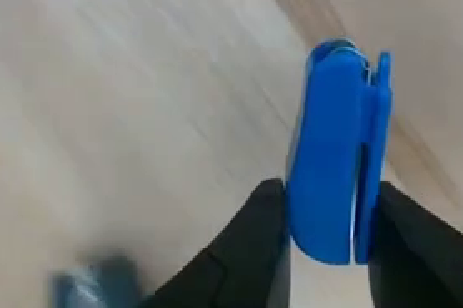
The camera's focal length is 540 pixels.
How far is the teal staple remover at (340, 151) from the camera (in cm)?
9.8
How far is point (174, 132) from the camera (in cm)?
14.3
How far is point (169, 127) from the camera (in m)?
0.143
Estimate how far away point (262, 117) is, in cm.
13.7
